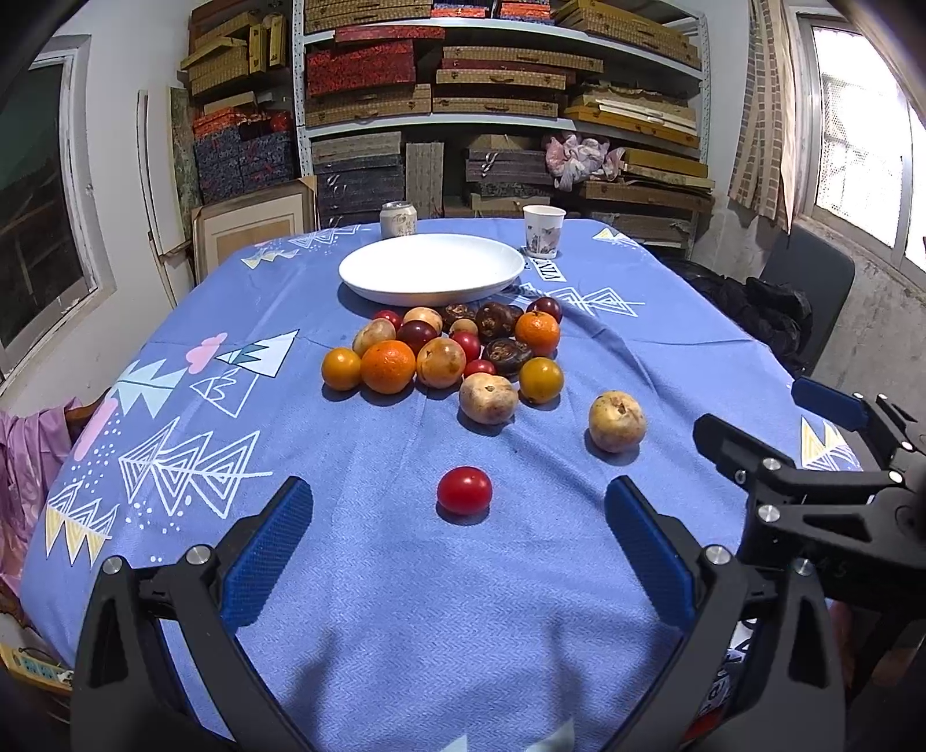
From which side of the photo should a sideways-moving cover start so that the pale round fruit at <615, 416> stays visible longer than the red tomato at <464, 491>, right or left?
=> Left
Imagine wiping the image blank with a sideways stroke beginning at the right border. Does the pale round fruit at <615, 416> vanish ahead of the centre point?
=> Yes
